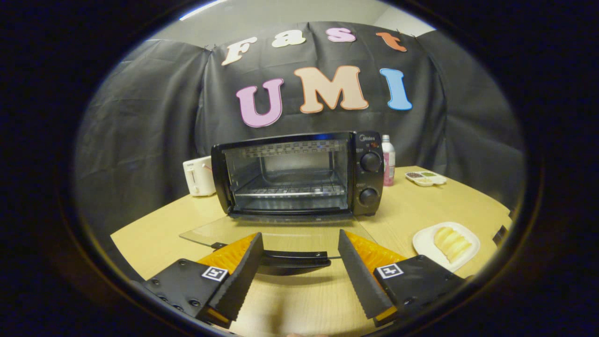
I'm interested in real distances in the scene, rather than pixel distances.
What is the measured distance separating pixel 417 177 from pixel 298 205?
50.6cm

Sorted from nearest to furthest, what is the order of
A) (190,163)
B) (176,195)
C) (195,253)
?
(195,253), (190,163), (176,195)

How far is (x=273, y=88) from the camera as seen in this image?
701mm

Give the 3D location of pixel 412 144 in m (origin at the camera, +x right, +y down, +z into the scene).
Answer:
(0.628, -0.195, 0.698)

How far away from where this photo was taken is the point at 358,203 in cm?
29.6

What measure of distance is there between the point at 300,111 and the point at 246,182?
21.27 inches

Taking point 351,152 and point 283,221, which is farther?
point 283,221

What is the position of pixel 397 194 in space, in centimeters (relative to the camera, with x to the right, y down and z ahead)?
(30.1, 7.4, 41.9)

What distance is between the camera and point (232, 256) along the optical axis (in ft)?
0.30

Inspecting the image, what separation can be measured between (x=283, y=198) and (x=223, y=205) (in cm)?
15.0

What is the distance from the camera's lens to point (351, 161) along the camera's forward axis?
0.923 feet

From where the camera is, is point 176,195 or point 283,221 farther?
point 176,195

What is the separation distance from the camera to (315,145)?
30.3 cm

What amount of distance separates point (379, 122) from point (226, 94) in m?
0.93

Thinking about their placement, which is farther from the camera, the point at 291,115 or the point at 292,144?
the point at 291,115

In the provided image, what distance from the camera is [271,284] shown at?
0.16 metres

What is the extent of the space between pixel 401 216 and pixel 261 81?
37.71 inches

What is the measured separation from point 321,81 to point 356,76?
19.8 centimetres

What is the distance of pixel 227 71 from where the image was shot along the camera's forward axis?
0.72m

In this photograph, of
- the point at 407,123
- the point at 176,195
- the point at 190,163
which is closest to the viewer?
the point at 190,163

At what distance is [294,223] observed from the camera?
0.33m

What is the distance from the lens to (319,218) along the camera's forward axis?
30.0 cm

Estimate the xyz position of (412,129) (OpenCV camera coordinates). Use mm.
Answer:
(618, -293, 668)
